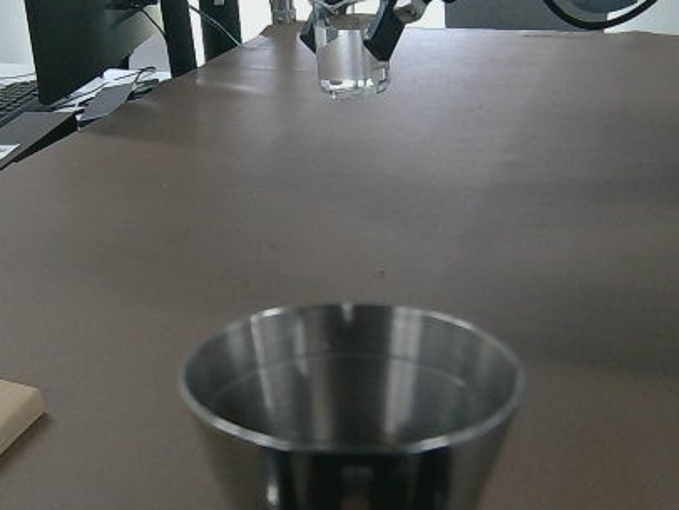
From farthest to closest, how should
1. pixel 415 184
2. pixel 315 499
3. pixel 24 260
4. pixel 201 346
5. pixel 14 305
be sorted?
pixel 415 184 → pixel 24 260 → pixel 14 305 → pixel 201 346 → pixel 315 499

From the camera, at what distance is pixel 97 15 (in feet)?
3.263

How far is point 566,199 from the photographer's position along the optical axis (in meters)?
0.678

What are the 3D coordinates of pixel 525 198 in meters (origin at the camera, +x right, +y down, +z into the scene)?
(0.160, -0.049, 0.681)

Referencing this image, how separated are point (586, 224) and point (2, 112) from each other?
0.937m

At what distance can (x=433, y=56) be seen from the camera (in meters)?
1.129

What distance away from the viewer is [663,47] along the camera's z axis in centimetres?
110.8

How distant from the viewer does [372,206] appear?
67.8 cm

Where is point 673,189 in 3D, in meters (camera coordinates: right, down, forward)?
(0.285, -0.057, 0.688)

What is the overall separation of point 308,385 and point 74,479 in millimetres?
222

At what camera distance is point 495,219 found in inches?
25.48

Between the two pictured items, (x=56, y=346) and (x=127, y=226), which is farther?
(x=127, y=226)

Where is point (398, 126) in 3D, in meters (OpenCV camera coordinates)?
(0.065, -0.143, 0.861)

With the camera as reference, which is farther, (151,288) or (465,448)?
(151,288)

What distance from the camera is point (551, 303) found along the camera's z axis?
535mm

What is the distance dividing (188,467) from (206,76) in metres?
0.778

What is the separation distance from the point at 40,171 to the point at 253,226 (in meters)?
0.274

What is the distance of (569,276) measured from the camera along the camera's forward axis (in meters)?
0.563

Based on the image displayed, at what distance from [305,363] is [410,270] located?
1.144 ft

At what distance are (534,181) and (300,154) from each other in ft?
0.764

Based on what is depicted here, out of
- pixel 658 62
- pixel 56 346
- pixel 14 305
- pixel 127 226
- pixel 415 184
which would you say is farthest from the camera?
pixel 658 62

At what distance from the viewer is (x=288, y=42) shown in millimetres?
1248

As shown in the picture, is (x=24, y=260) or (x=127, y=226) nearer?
(x=24, y=260)
